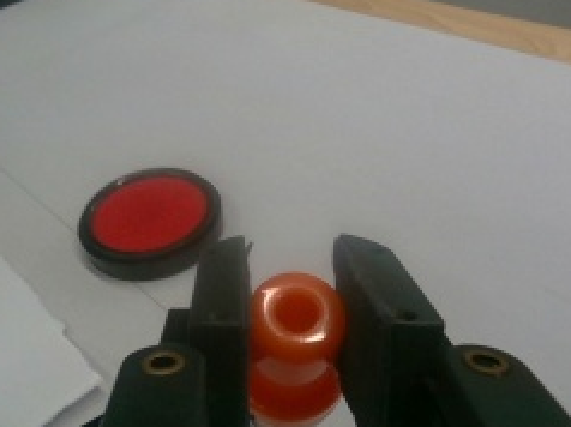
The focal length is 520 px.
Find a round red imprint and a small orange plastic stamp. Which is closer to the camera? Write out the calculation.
Round red imprint: at (152, 209), depth ≈ 25.3 cm
Small orange plastic stamp: at (298, 313), depth ≈ 9.2 cm
Comparison: 9.2 < 25.3
Answer: small orange plastic stamp
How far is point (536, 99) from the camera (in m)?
0.308
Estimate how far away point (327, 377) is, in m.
0.094
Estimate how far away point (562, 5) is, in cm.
142.9
